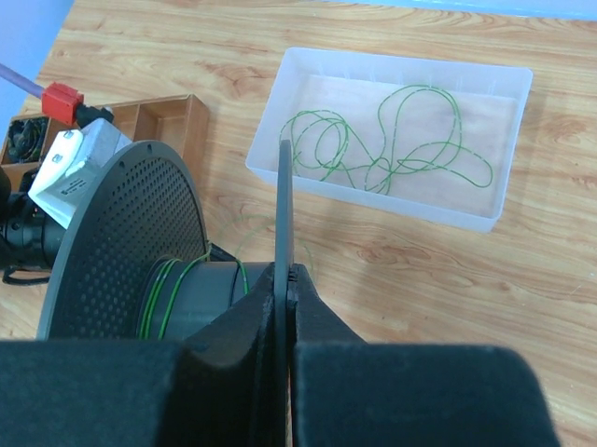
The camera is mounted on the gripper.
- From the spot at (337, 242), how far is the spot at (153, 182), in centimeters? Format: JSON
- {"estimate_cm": 33.5}
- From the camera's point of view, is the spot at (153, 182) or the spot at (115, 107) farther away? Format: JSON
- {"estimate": "spot at (115, 107)"}
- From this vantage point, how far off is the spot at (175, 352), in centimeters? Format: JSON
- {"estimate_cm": 3.5}
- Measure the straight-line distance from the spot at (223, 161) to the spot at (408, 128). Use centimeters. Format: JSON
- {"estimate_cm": 25.6}
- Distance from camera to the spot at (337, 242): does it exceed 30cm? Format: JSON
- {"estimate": true}
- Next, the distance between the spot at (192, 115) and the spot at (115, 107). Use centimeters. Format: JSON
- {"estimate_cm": 13.9}
